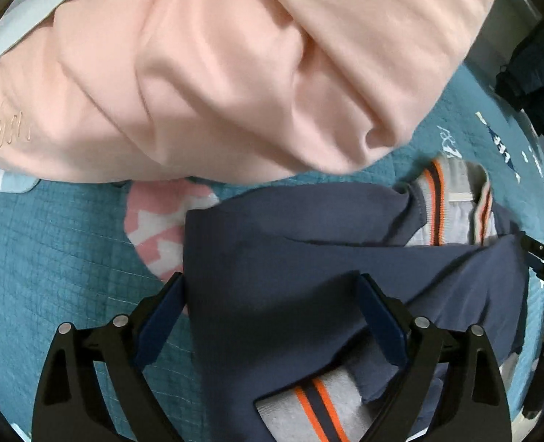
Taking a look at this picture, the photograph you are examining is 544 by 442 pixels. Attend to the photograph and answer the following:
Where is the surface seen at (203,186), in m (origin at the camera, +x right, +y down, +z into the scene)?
(-0.045, -0.023, 0.143)

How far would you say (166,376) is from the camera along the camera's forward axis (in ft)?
0.375

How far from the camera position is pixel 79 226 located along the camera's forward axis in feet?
0.413

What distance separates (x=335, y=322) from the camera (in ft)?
0.373

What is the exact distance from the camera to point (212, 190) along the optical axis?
0.471ft

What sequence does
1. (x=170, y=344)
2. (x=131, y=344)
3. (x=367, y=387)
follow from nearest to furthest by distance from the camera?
1. (x=131, y=344)
2. (x=367, y=387)
3. (x=170, y=344)

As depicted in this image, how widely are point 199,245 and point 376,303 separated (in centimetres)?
9.9

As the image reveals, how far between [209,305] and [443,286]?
0.166m

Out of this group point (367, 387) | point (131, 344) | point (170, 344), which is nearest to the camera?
point (131, 344)

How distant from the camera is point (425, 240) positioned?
0.151 meters

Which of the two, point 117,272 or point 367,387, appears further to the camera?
point 117,272

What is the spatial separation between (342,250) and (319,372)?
74 millimetres

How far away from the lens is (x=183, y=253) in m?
0.134

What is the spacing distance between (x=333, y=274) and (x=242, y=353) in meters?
0.067

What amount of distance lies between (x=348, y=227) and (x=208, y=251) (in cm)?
8.7

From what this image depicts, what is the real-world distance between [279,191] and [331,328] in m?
0.086

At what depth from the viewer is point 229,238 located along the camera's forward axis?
12.4cm

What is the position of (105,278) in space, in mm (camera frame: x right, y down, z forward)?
(-117, 41, 122)

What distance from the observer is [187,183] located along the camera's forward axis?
142 mm

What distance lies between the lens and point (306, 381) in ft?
0.334

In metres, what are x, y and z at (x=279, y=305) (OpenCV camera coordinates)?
(0.004, 0.045, 0.114)

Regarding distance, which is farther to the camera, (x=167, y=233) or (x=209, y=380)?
(x=167, y=233)

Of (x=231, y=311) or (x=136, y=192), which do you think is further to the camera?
(x=136, y=192)
